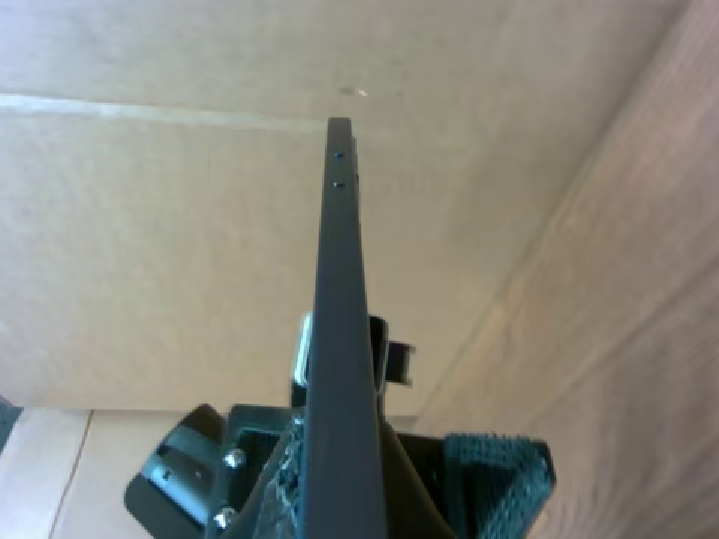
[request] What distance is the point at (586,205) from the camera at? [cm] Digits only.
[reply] 45.5
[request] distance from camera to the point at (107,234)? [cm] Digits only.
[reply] 51.7
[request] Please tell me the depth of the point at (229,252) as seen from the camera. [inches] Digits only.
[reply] 21.8
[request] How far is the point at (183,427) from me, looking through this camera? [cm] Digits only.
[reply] 27.8
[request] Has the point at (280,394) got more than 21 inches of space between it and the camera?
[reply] yes
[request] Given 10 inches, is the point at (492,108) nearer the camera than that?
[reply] no
